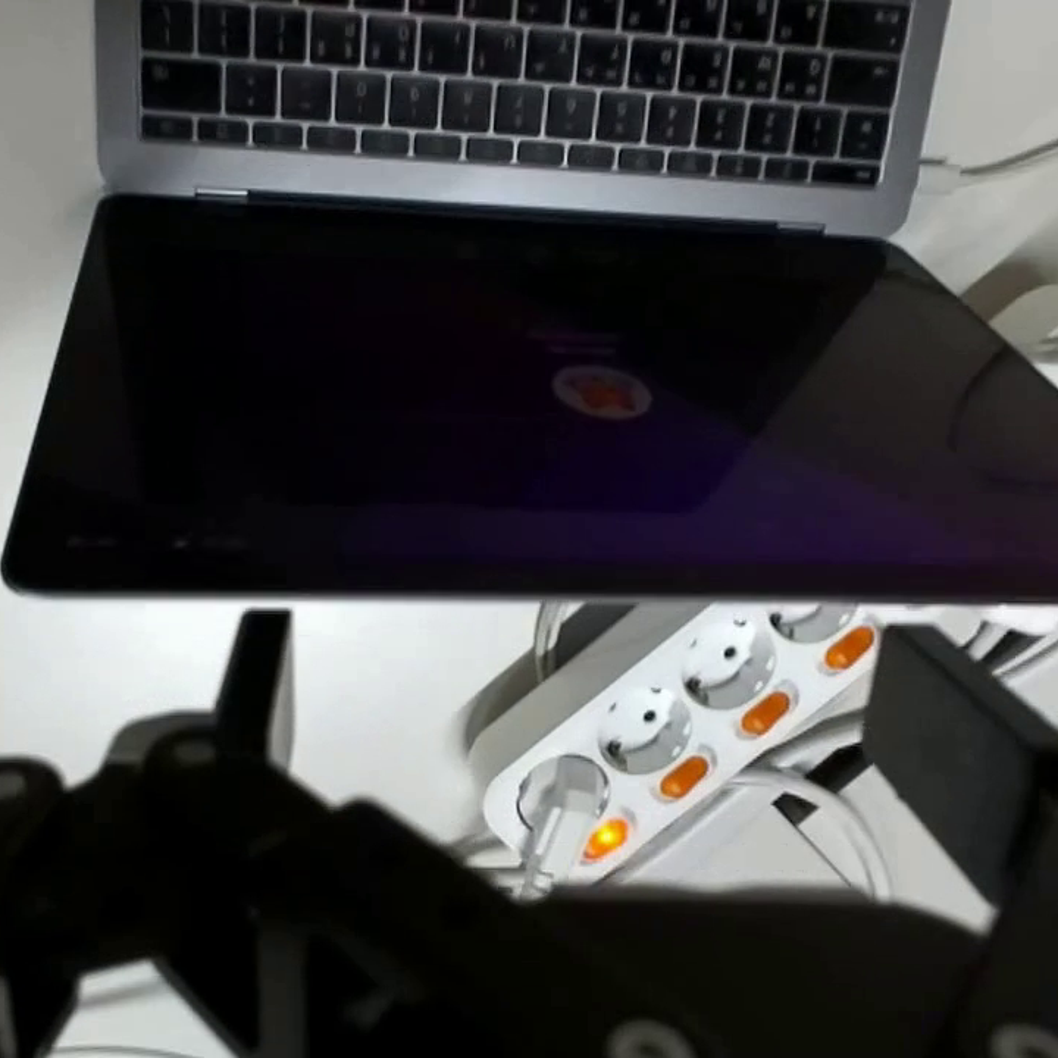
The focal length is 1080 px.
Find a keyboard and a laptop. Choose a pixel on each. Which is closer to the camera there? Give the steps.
Keyboard: pixel (710, 90), depth ≈ 39.0 cm
Laptop: pixel (515, 343), depth ≈ 32.4 cm
Comparison: 32.4 < 39.0
Closer: laptop
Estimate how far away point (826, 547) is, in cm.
26.0
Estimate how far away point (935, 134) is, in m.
0.413
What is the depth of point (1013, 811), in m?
0.127
